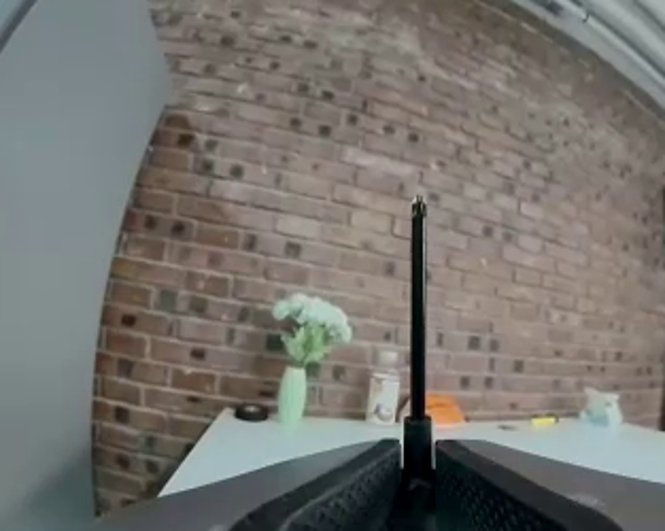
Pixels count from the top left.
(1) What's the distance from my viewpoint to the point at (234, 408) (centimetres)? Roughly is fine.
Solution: 74 centimeters
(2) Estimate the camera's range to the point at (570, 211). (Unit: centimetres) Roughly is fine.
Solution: 96 centimeters
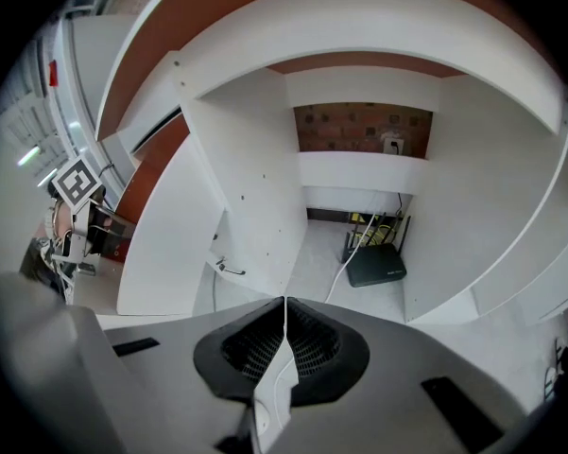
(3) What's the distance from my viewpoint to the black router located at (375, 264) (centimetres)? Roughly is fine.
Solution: 52 centimeters
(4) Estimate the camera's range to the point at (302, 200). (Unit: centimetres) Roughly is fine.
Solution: 68 centimeters
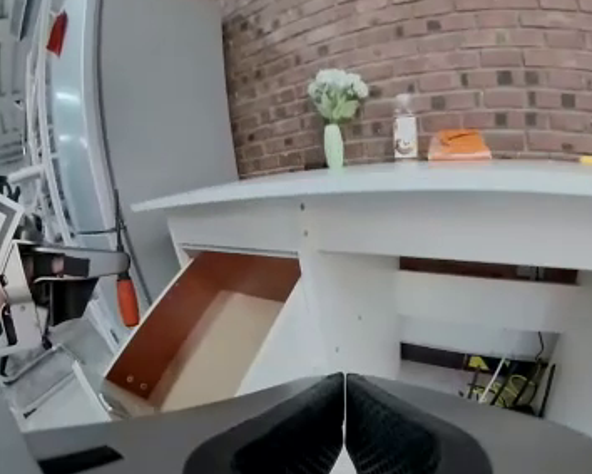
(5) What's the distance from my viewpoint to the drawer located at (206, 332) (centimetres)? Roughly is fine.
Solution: 48 centimeters
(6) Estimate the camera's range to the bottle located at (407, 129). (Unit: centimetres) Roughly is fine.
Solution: 60 centimeters
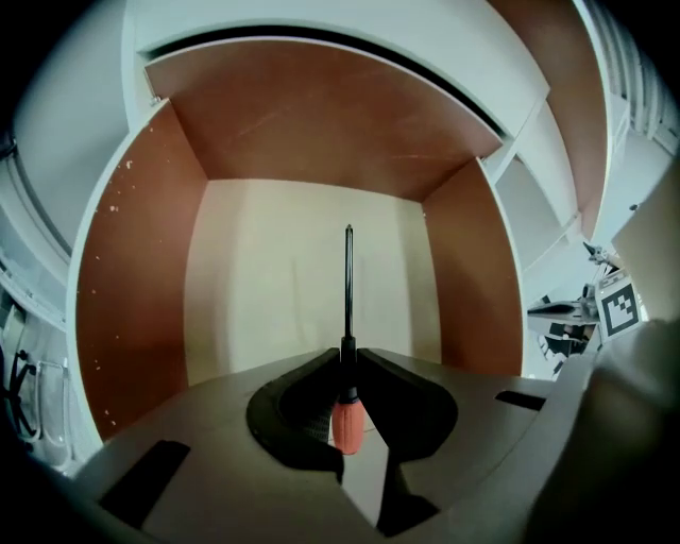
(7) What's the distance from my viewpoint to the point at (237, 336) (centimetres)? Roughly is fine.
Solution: 12 centimeters
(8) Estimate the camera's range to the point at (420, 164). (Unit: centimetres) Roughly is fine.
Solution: 14 centimeters
